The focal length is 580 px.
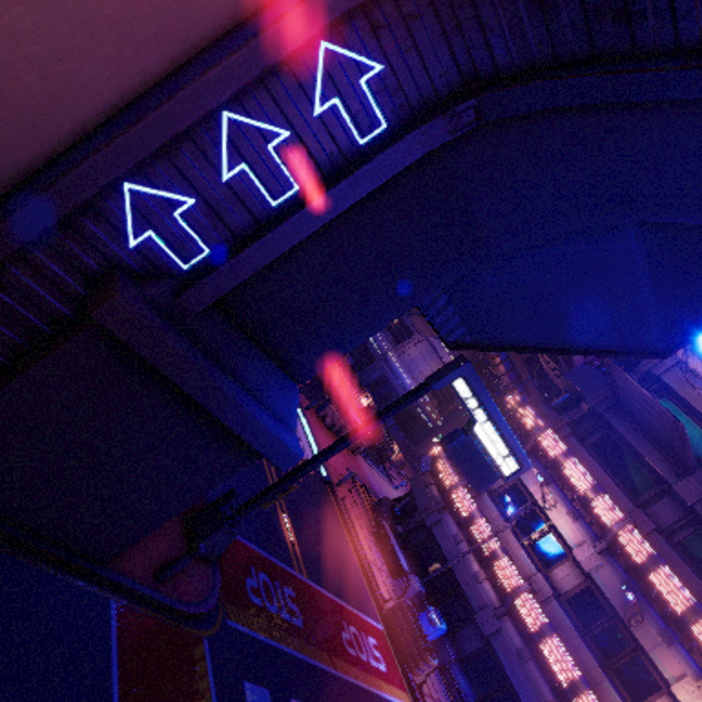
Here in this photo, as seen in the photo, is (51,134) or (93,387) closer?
(51,134)

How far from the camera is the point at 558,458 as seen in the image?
1042 inches

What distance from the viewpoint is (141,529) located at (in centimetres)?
1003

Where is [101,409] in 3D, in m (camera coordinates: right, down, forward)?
(-3.49, 0.77, 8.14)

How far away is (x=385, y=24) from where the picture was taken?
21.2ft

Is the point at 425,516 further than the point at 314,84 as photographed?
Yes

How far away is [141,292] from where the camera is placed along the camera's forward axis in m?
7.21

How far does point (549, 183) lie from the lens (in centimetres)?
831

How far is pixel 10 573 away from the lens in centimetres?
871

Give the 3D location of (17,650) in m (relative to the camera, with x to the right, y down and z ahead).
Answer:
(-4.47, 3.91, 8.19)

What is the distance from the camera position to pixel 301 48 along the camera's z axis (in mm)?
6322

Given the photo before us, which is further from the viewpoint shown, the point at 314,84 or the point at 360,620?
the point at 360,620

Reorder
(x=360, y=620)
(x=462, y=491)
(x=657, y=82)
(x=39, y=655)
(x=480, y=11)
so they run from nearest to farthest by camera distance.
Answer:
1. (x=657, y=82)
2. (x=480, y=11)
3. (x=39, y=655)
4. (x=360, y=620)
5. (x=462, y=491)

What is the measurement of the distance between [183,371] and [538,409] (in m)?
24.3

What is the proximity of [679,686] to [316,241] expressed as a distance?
21.4 m

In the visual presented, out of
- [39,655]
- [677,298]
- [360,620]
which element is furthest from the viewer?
[360,620]

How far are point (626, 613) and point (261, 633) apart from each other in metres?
15.3

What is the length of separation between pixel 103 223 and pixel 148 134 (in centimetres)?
134

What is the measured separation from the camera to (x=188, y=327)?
7.87 meters

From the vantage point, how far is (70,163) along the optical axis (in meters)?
6.19

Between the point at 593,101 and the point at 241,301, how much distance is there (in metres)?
5.21

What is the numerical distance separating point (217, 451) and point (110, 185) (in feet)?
15.5

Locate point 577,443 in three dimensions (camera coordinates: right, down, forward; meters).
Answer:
(10.03, 3.93, 27.40)
